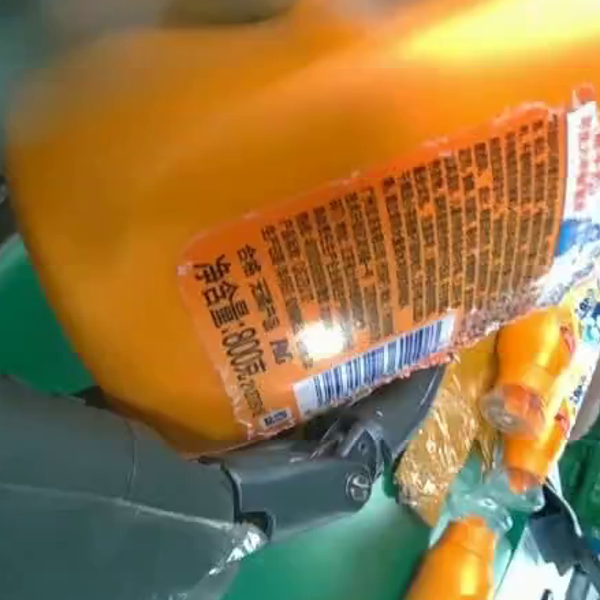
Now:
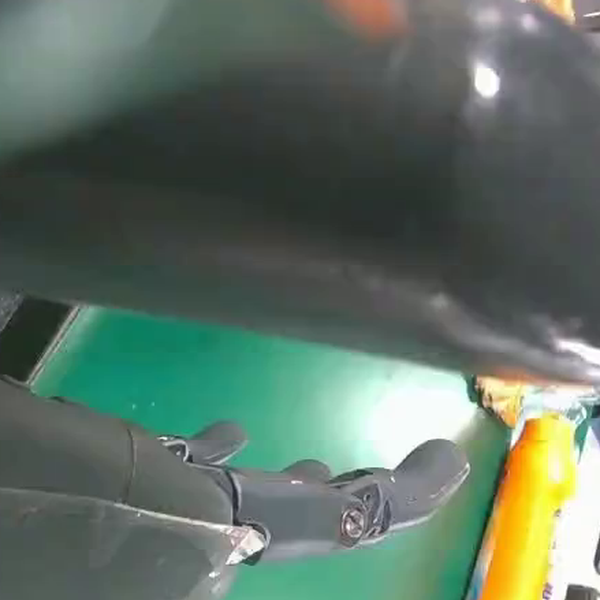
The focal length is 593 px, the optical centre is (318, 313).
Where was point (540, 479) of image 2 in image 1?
[452, 587]
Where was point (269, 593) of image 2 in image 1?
out of view
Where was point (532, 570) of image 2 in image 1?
out of view
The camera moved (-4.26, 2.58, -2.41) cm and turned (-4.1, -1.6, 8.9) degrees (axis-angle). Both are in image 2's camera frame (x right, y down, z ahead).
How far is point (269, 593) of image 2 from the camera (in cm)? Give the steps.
In image 1: out of view, so can't triangulate
Depth ≈ 31.2 cm
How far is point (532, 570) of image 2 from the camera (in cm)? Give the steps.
In image 1: out of view, so can't triangulate
Depth ≈ 50.0 cm
